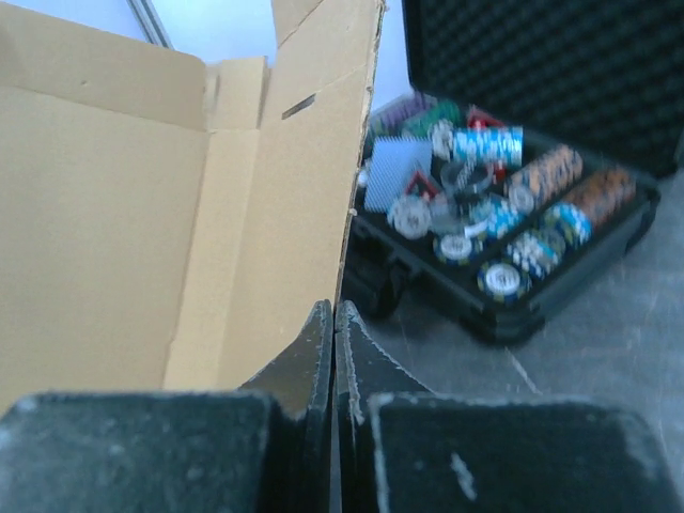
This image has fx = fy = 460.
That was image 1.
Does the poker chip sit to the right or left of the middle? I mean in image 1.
right

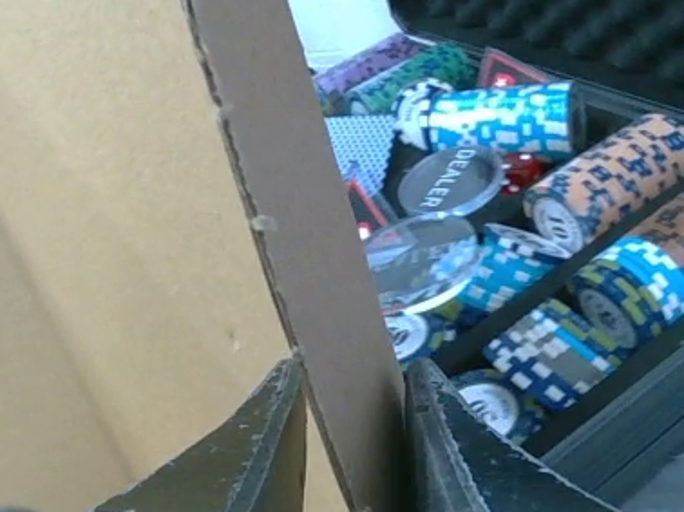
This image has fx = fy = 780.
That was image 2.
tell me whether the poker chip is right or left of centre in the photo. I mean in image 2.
right

